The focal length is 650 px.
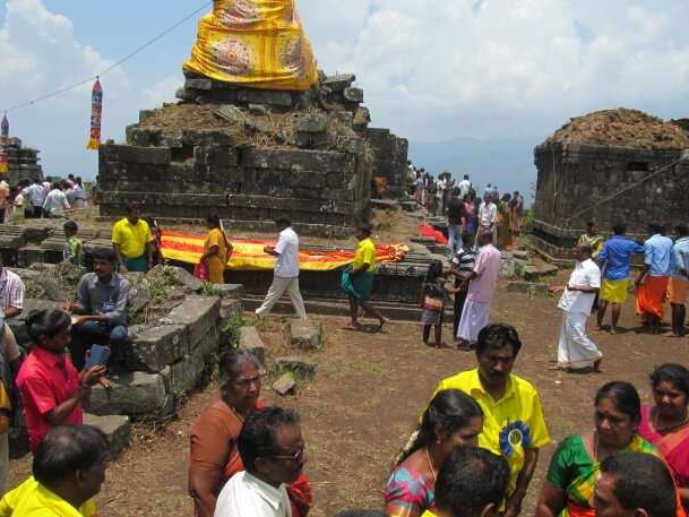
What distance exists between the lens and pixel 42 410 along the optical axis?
354cm

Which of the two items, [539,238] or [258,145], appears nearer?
[258,145]

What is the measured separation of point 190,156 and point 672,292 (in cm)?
872

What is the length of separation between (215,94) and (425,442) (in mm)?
12074

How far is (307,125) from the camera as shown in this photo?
38.7 feet

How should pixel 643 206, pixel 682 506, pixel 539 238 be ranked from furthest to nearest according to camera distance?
pixel 539 238, pixel 643 206, pixel 682 506

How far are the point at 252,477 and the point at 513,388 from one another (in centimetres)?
150

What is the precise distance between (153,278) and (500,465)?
6.08m

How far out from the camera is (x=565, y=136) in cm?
1711

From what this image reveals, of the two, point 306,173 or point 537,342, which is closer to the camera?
point 537,342

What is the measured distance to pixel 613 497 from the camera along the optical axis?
219 cm

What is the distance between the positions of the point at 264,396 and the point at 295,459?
4351 millimetres

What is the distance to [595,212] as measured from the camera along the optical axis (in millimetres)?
16080

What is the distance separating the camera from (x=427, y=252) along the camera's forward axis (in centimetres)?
1105

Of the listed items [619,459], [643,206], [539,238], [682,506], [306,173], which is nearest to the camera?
[619,459]

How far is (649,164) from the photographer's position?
51.2 ft

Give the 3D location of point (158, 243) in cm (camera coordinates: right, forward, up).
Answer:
(-277, 978, 22)

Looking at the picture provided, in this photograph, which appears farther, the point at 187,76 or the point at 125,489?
the point at 187,76

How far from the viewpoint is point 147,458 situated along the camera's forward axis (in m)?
5.19

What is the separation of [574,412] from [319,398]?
2.68 m

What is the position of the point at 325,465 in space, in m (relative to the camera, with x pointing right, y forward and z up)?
(-0.16, 5.29, -1.68)

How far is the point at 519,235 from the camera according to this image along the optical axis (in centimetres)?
2164

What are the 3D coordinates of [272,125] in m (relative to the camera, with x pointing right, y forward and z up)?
(-1.40, 12.65, 2.59)
